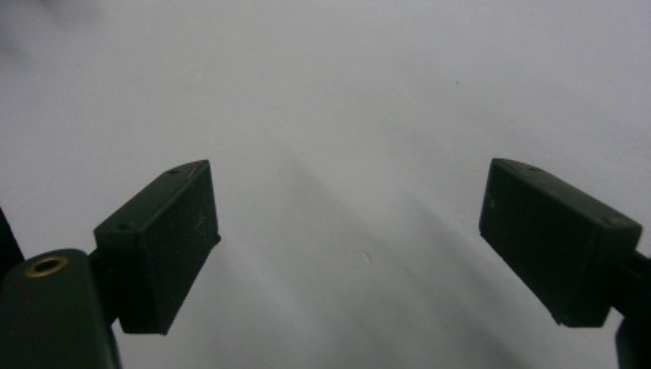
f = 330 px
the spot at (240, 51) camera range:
0.178 m
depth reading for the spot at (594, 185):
0.122 m
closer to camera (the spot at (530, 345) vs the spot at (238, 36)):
the spot at (530, 345)
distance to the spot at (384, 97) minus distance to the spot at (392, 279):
0.033 m
